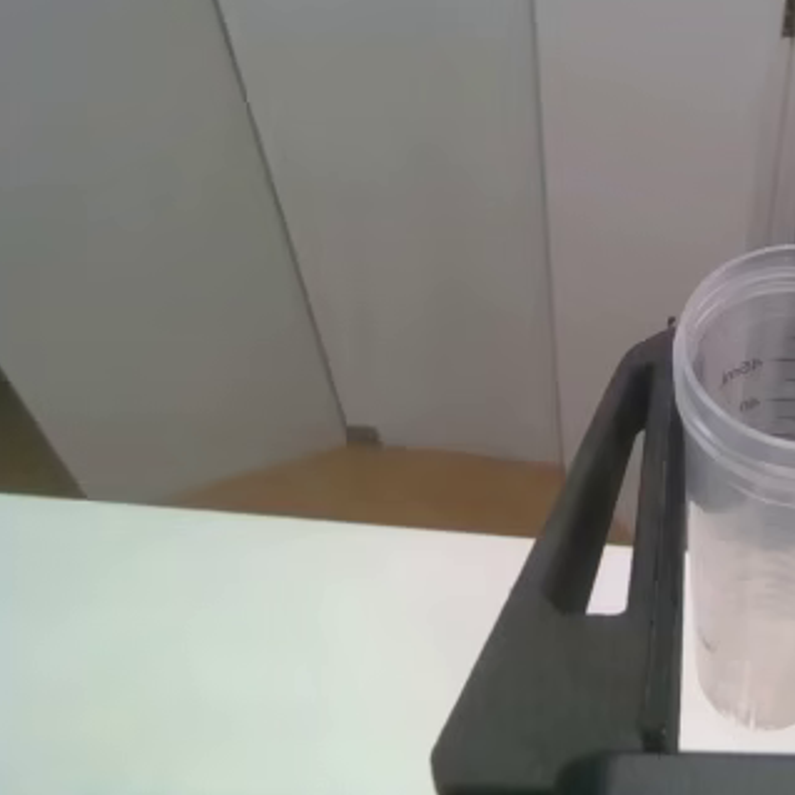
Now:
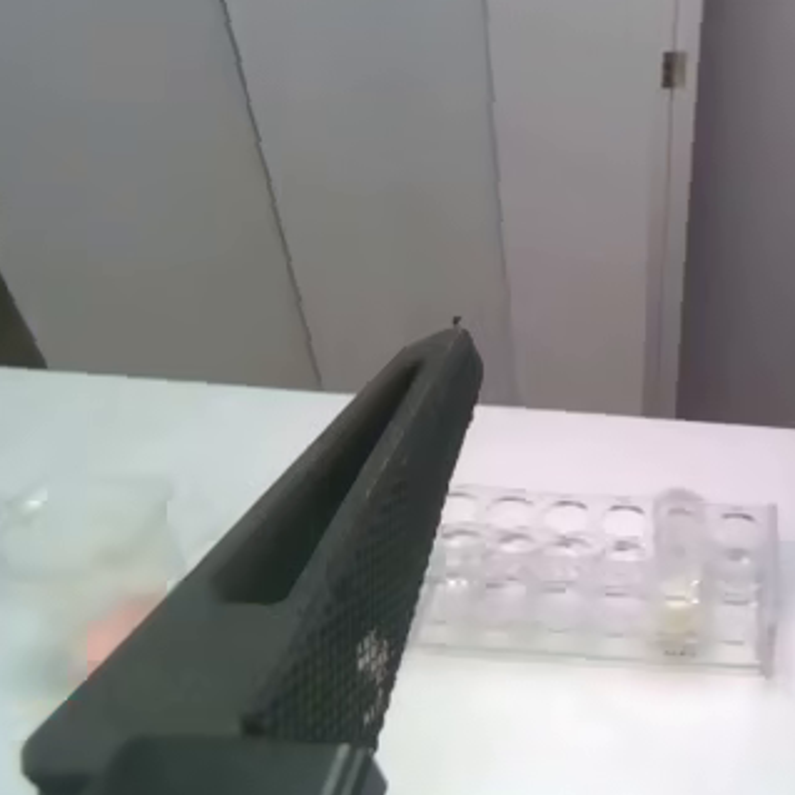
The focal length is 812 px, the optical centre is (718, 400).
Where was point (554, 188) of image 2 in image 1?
[618, 158]
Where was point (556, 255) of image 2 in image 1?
[618, 241]
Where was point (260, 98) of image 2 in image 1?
[242, 35]
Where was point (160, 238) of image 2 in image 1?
[126, 212]
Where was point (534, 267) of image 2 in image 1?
[587, 253]
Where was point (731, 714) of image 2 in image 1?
out of view
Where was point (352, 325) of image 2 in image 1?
[365, 313]
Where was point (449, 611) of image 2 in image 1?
out of view
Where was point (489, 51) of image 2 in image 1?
out of view
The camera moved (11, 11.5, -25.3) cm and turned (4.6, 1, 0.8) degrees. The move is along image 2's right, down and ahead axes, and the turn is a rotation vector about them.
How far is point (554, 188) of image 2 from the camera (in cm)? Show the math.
Match in image 1: (618, 158)
Lens distortion: small
Without the rotation = (618, 158) rotated by (-4.6, -1, -0.8) degrees = (603, 228)
Disparity in x = 603 - 554 = 49 px
Pixels from centre = 603 - 718 = -115 px
Depth = (focal length * move right - pixels from centre * move ahead) / disparity = (812 * 11 - (-115) * (-25.3)) / 49 = (8932 - 2909.5) / 49 = 6022.5 / 49 = 122.9 cm
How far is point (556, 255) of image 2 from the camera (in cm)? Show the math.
Match in image 1: (618, 241)
Lens distortion: small
Without the rotation = (618, 241) rotated by (-4.6, -1, -0.8) degrees = (603, 309)
Disparity in y = 309 - 255 = 54 px
Pixels from centre = 309 - 400 = -91 px
Depth = (focal length * move down - pixels from centre * move ahead) / disparity = (812 * 11.5 - (-91) * (-25.3)) / 54 = (9338 - 2302.3) / 54 = 7035.7 / 54 = 130.3 cm
